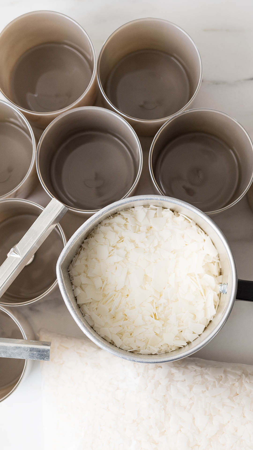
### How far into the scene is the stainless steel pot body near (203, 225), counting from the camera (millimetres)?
It's about 342 mm away.

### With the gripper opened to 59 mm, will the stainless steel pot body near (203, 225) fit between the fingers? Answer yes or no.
no

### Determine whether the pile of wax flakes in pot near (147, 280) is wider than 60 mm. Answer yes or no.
yes

